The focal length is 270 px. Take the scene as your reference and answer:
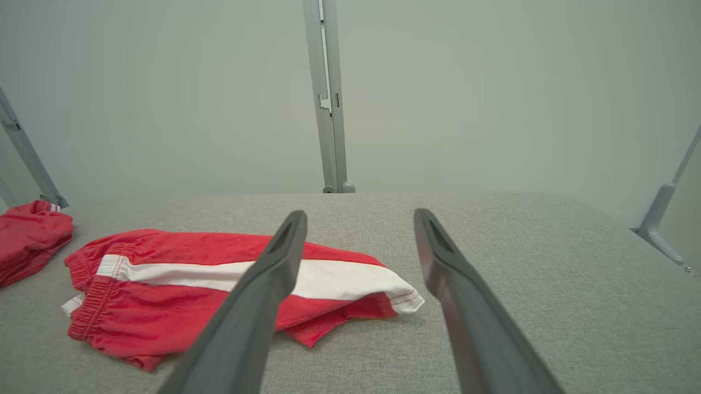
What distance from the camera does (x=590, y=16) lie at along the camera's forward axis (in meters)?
0.583

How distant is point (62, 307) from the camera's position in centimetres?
27.4

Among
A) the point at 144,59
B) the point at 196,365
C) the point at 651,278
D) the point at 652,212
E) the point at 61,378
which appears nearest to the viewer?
the point at 196,365

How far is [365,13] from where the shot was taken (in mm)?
625

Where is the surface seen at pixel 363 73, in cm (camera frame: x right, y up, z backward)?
(3.5, 31.2, -68.4)

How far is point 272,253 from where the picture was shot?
8.7 centimetres

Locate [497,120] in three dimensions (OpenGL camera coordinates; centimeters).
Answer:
(38.9, 20.1, -70.8)

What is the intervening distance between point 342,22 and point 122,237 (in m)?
0.619

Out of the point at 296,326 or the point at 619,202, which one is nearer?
the point at 296,326

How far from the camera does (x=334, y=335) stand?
0.783 feet

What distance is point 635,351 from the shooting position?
0.214 metres

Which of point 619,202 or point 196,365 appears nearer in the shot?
point 196,365

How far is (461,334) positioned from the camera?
0.065 m

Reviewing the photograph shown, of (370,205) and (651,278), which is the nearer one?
(651,278)

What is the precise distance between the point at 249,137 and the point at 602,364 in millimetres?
807

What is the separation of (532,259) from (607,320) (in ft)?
0.289

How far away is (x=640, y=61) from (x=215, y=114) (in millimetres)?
1090

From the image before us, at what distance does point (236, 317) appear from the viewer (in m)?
0.064

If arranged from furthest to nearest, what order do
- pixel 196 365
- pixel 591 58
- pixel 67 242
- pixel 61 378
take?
pixel 591 58
pixel 67 242
pixel 61 378
pixel 196 365

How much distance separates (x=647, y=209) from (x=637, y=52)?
0.478 metres

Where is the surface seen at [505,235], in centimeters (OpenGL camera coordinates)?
(20.6, -5.2, -35.6)

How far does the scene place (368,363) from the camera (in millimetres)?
218

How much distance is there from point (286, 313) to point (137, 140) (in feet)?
2.825
